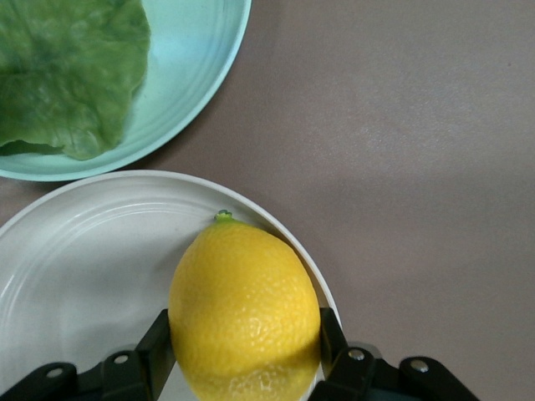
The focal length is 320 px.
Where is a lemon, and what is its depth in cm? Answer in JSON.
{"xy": [244, 308], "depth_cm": 11.7}
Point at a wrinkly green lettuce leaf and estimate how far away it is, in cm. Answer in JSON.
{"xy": [73, 54], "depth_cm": 16.4}
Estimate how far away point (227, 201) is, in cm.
15.7
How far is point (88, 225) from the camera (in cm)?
16.7
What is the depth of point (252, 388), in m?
0.113
